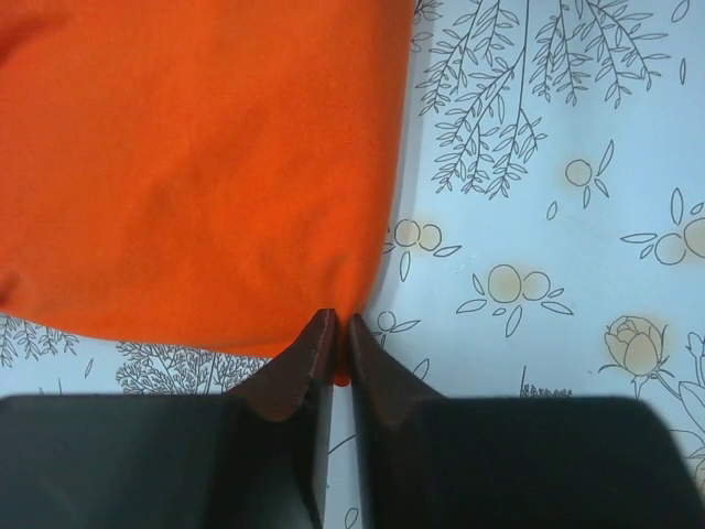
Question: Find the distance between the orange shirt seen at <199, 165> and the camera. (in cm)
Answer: Roughly 15.4 cm

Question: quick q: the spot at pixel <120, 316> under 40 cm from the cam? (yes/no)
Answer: Yes

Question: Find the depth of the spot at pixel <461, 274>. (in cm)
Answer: Roughly 14.7 cm

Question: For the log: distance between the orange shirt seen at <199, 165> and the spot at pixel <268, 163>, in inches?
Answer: Roughly 1.0 in

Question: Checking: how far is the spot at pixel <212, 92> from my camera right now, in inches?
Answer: Roughly 6.0 in

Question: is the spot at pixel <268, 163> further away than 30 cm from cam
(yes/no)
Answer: No

